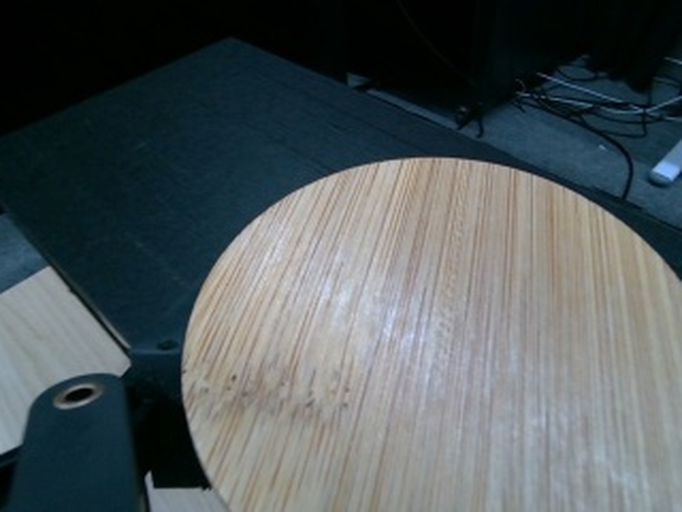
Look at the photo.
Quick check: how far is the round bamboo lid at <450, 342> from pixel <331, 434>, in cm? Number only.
2.2

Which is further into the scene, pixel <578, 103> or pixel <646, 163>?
pixel <578, 103>

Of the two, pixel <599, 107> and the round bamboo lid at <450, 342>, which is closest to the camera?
round bamboo lid at <450, 342>

